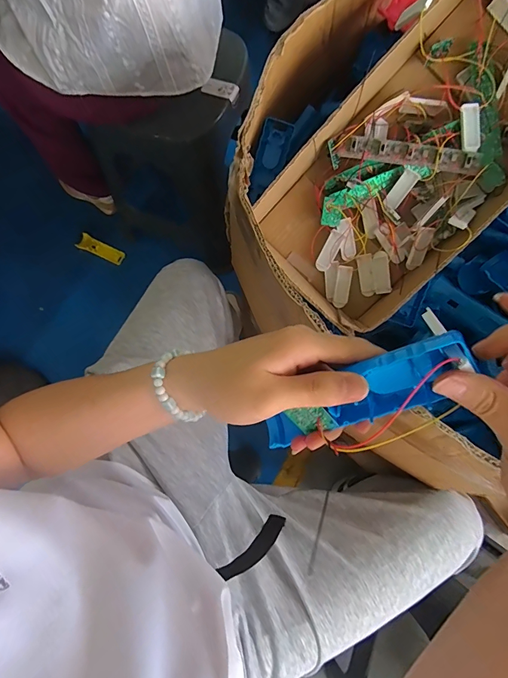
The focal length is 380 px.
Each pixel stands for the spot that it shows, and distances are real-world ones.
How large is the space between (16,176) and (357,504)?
4.363 feet

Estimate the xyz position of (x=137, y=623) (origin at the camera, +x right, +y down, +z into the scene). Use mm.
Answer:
(-79, 193, 260)

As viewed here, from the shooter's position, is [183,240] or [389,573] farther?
[183,240]

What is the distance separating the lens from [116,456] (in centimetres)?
45.9

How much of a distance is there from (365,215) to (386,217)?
30 millimetres

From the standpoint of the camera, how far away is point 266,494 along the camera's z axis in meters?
0.556

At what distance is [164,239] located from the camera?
116.1 centimetres

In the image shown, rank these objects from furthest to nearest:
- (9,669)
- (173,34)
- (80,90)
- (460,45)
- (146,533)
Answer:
1. (80,90)
2. (173,34)
3. (460,45)
4. (146,533)
5. (9,669)

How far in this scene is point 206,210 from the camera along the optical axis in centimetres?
110.9

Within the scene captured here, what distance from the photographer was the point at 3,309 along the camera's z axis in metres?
1.259

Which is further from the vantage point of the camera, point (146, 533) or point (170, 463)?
point (170, 463)

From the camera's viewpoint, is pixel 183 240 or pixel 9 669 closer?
pixel 9 669

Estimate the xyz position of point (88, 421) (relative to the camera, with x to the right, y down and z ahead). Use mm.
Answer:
(-132, 66, 307)

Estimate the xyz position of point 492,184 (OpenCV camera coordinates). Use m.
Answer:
(0.294, -0.190, 0.472)

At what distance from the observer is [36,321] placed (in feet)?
4.039

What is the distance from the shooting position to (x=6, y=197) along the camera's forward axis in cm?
120.8

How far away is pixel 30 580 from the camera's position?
0.239m

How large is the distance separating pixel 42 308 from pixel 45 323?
0.050 metres

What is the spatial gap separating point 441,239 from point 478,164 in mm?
90

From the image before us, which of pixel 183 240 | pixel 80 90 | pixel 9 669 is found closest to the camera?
pixel 9 669

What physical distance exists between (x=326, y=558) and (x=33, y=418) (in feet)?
1.245

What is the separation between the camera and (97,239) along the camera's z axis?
1204 millimetres

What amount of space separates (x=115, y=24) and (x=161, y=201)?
2.055 ft
